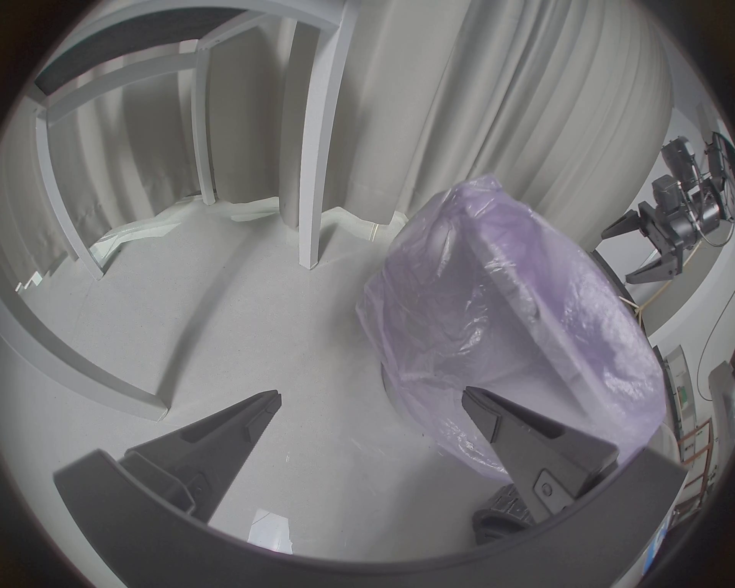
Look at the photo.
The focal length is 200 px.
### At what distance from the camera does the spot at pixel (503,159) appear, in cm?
47 cm.

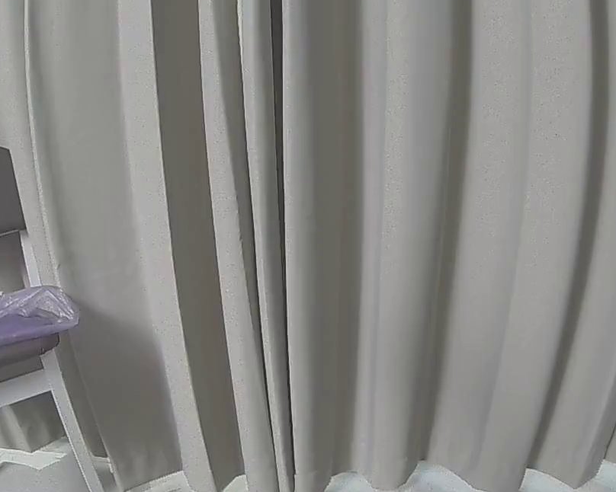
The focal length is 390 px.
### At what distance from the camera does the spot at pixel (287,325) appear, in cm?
63 cm.

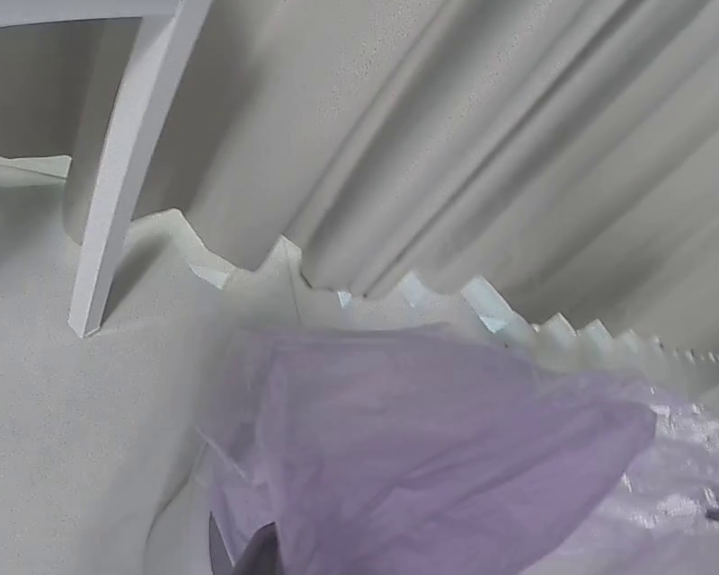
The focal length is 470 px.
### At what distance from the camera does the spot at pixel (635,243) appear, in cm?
86 cm.

